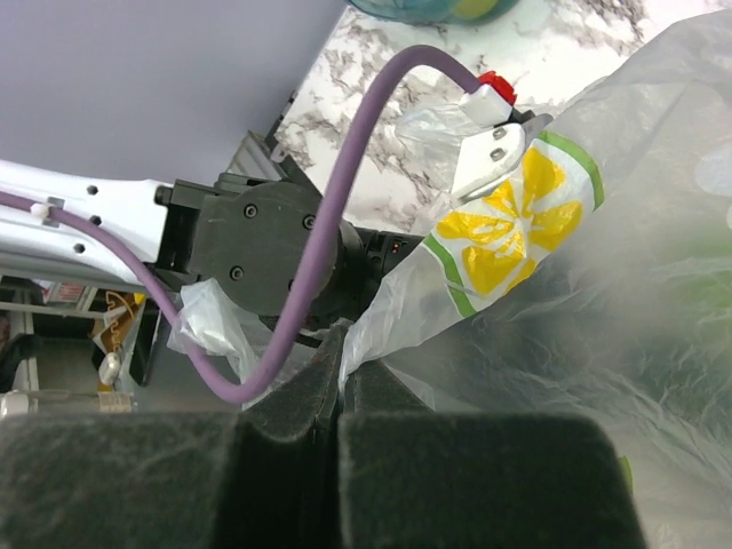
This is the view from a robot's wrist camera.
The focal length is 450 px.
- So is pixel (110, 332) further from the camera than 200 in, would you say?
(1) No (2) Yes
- 1
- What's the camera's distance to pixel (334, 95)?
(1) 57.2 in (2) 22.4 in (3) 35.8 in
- 2
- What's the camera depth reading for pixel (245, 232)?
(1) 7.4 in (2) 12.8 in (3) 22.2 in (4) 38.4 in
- 1
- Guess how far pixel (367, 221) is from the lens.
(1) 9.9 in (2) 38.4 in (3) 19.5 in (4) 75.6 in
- 3
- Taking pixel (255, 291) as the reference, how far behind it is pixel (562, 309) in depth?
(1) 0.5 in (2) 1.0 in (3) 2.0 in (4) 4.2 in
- 4
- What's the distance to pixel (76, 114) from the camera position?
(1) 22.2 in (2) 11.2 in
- 1
